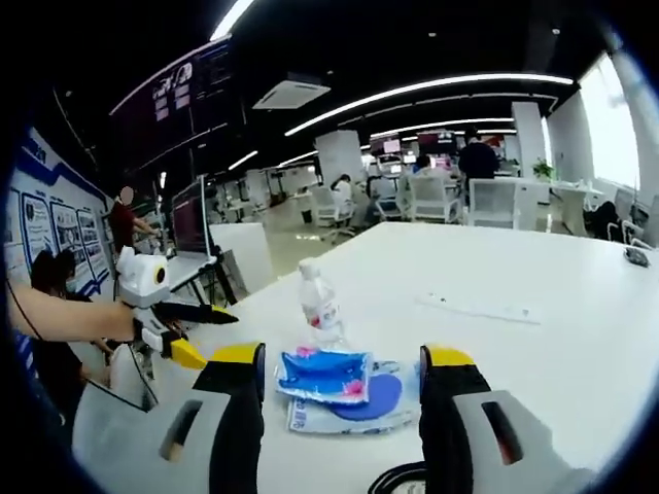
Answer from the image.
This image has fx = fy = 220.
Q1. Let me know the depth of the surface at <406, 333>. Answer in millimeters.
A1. 375 millimeters

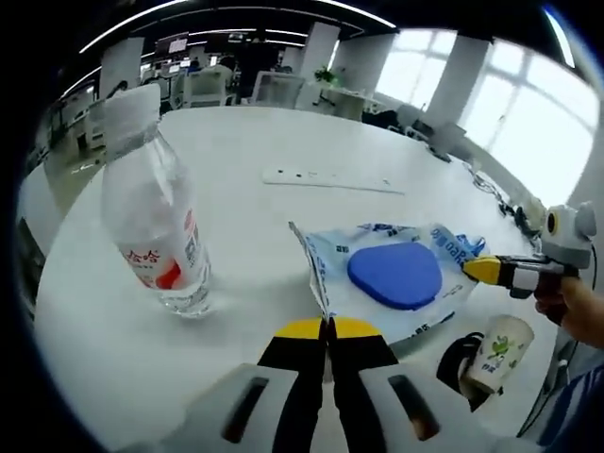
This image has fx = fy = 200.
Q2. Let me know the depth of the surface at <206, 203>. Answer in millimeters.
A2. 245 millimeters

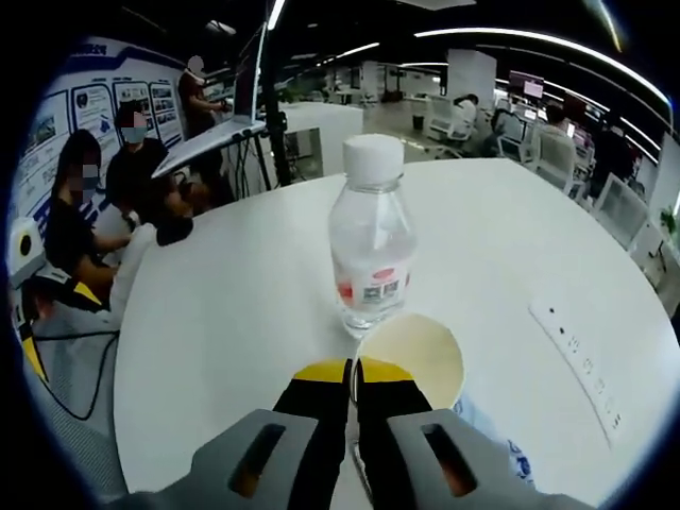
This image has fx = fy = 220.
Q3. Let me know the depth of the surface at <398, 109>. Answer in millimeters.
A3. 4070 millimeters

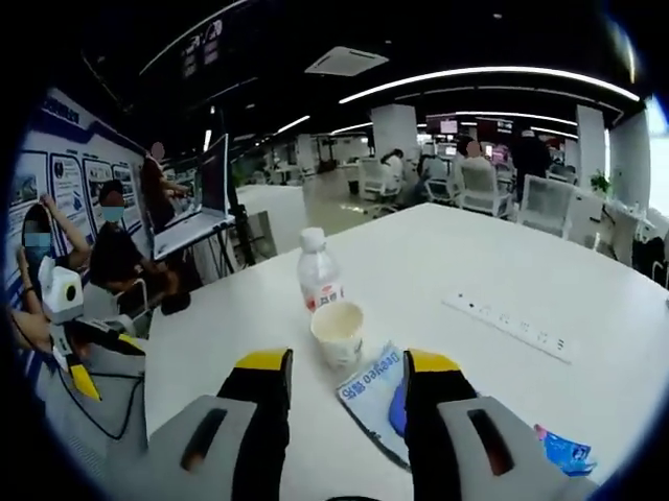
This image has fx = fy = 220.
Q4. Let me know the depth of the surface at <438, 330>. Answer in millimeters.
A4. 318 millimeters

